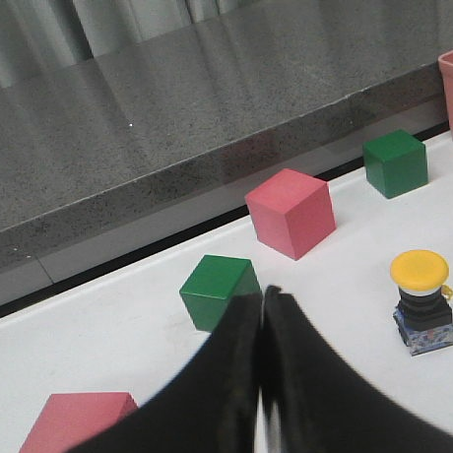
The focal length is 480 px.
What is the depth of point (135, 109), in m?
0.680
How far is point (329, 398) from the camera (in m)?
0.071
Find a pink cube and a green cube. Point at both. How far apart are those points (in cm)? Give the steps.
Pink cube: at (290, 206), depth ≈ 45.6 cm
Green cube: at (219, 278), depth ≈ 41.3 cm
Gap across the image ≈ 8.9 cm
Depth gap = 45.6 - 41.3 = 4.3 cm
Distance = sqrt(gap across the image^2 + depth gap^2) = sqrt(8.9^2 + 4.3^2) = 9.9 cm
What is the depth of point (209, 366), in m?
0.084
